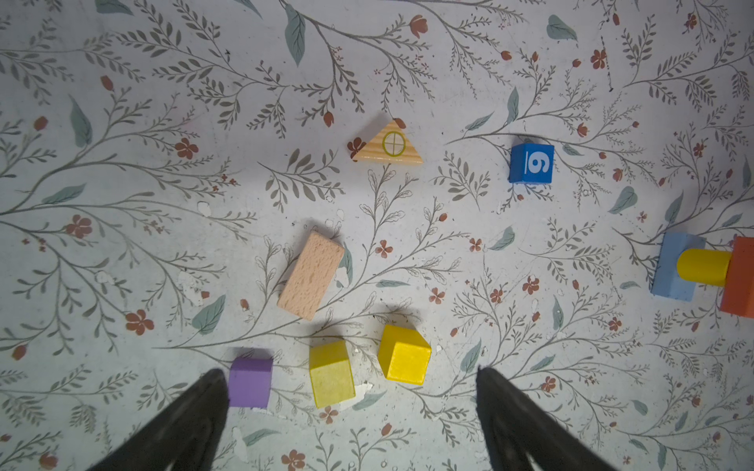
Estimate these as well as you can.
Tallying items from right to left across the image, does the tan block near <320, 256> get tallied before the light blue block near <668, 287>? Return JSON.

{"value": "no"}

If the camera photo were rotated 360 degrees, which side of the purple cube near <249, 381> would the light blue block near <668, 287> appear on: right or left? Return JSON.

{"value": "right"}

Sweeping a sheet leftward across the whole view, which ends up covered last: the purple cube near <249, 381> or the tan triangle? Return JSON.

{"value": "the purple cube"}

If the gripper ignored the item closer to the image's bottom edge, which of the light blue block near <668, 287> or the purple cube near <249, 381> would it pick? Return JSON.

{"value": "the light blue block"}

